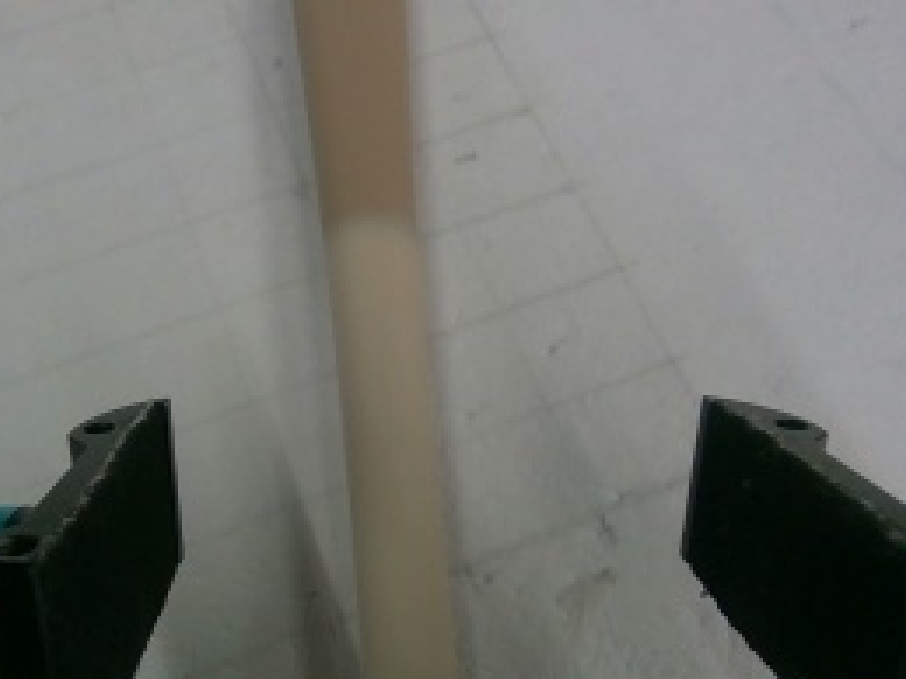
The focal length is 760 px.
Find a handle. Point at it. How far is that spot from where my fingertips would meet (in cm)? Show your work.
Where the fingertips would meet: pixel (413, 476), depth ≈ 11.2 cm
Handle: pixel (393, 526), depth ≈ 12.1 cm
Forward = object depth − fingertip depth = 12.1 − 11.2 = 0.9 cm
Right of the fingertips ≈ -0.2 cm
Down from the fingertips ≈ 0.9 cm
Distance = √(forward² + right² + down²) = √(0.9² + (-0.2)² + 0.9²) = 1.3 cm
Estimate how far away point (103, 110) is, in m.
0.151
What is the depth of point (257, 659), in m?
0.117
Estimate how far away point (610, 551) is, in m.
0.120
